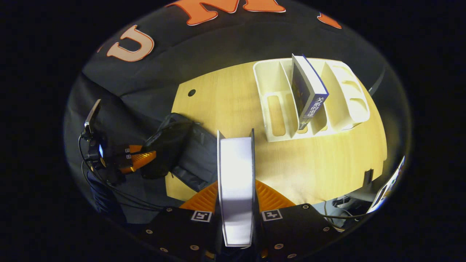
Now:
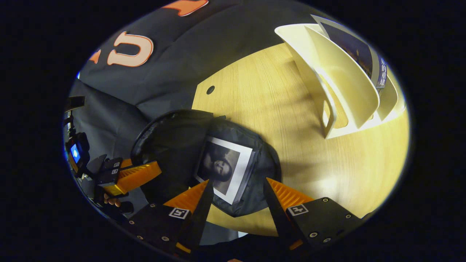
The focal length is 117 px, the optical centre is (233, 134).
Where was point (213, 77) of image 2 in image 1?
[195, 81]
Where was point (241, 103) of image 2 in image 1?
[216, 109]
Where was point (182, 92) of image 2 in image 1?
[164, 89]
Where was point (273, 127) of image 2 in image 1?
[236, 129]
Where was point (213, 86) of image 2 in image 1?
[194, 90]
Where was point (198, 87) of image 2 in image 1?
[180, 87]
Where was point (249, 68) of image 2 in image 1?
[227, 80]
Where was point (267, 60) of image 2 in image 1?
[242, 75]
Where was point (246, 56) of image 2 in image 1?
[227, 67]
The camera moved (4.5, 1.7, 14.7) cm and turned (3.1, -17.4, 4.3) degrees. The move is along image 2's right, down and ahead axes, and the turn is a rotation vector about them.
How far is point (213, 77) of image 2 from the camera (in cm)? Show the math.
Match in image 1: (195, 81)
Lens distortion: too large to triangulate
Depth by eye: about 56.3 cm
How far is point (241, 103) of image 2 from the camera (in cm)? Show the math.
Match in image 1: (216, 109)
Lens distortion: too large to triangulate
Depth by eye: about 37.7 cm
